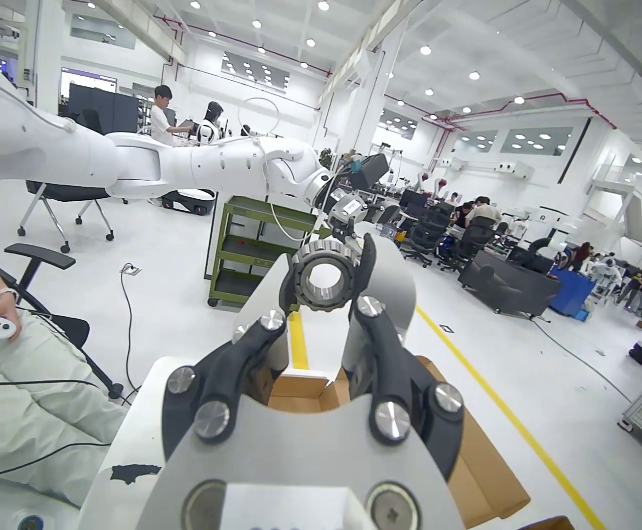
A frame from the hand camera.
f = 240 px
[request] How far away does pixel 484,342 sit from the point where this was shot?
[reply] roughly 213.0 cm
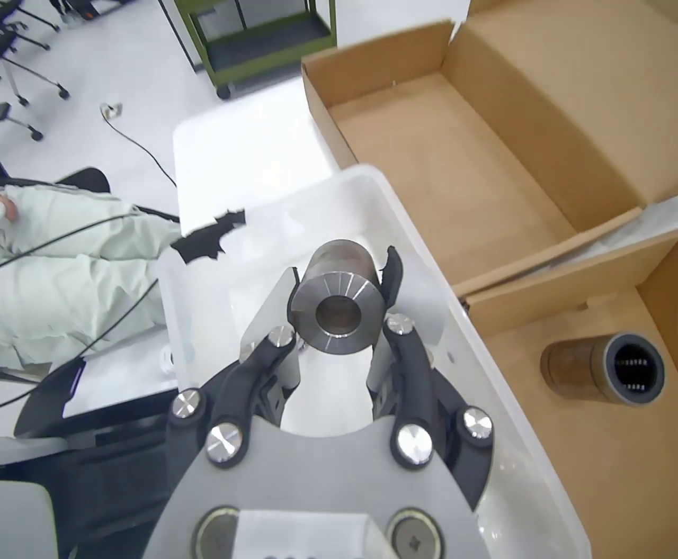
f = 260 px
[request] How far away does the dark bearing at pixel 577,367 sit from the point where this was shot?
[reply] roughly 17.6 cm
